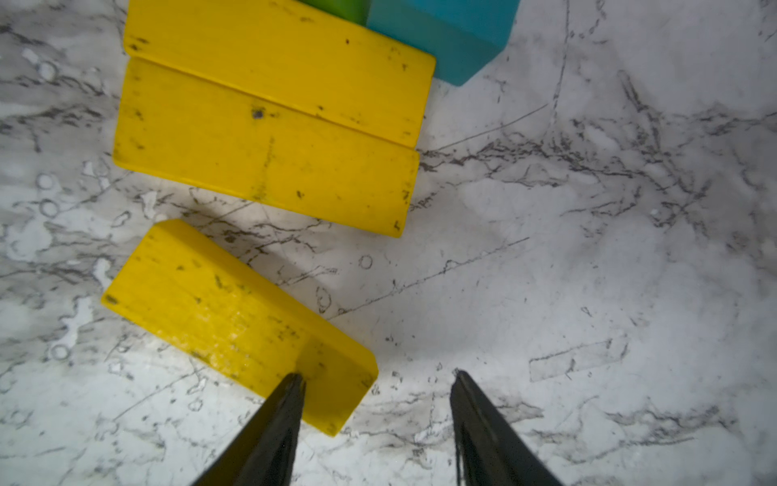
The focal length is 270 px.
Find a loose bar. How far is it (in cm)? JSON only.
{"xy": [235, 324], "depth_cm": 8.9}
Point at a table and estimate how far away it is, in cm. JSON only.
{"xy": [589, 252], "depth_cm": 13.1}
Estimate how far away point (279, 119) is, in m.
0.085
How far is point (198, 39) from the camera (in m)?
0.079
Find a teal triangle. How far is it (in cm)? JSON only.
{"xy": [454, 37], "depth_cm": 8.2}
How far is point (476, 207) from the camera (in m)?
0.118
